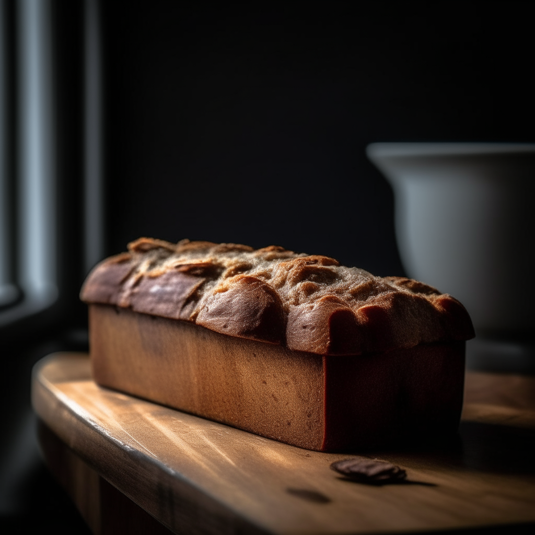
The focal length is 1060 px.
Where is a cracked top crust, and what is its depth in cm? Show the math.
Pixel: (278, 296)
Opposite edges: (91, 272), (470, 326)
Size in pixels = sqrt((470 - 91)^2 + (326 - 272)^2) = 383 px
Actual size: about 21.9 cm
Distance from the camera = focal length * actual size / size in pixels = 1060 * 21.9 / 383 = 60.6 cm
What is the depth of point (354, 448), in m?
0.570
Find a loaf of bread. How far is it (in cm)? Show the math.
Pixel: (279, 342)
Opposite edges: (81, 297), (461, 377)
Size in pixels = sqrt((461 - 81)^2 + (377 - 297)^2) = 388 px
Actual size: about 22.1 cm
Distance from the camera = focal length * actual size / size in pixels = 1060 * 22.1 / 388 = 60.4 cm
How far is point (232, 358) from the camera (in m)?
0.612
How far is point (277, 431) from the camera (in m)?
0.586
